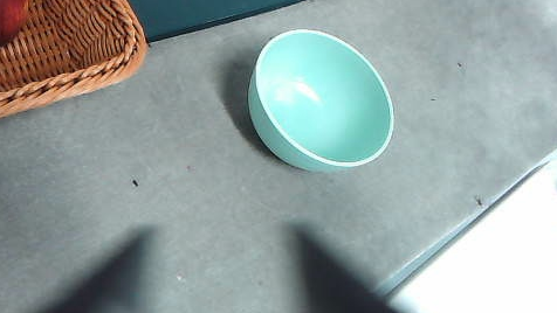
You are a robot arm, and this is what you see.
Give me the width of the teal bowl, please. Reply in plain English.
The teal bowl is approximately 11.9 centimetres in width.
I'd like the distance from the camera to the teal bowl. Reply in plain English.
Along the camera's viewing axis, the teal bowl is 46.8 centimetres out.
